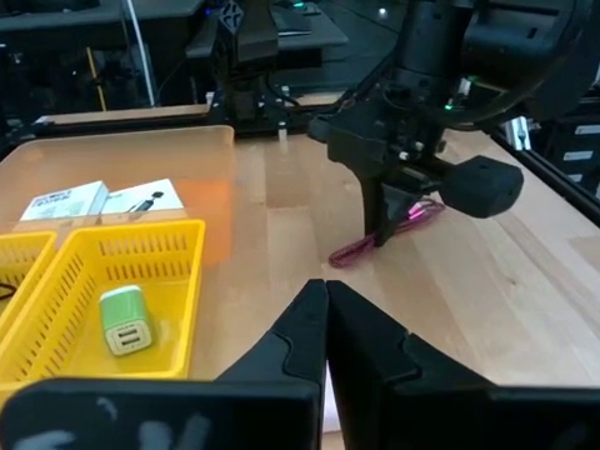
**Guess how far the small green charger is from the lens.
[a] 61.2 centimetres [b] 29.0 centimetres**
b

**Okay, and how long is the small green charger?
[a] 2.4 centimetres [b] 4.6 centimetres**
b

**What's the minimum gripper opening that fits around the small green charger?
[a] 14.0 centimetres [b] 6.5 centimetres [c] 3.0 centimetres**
c

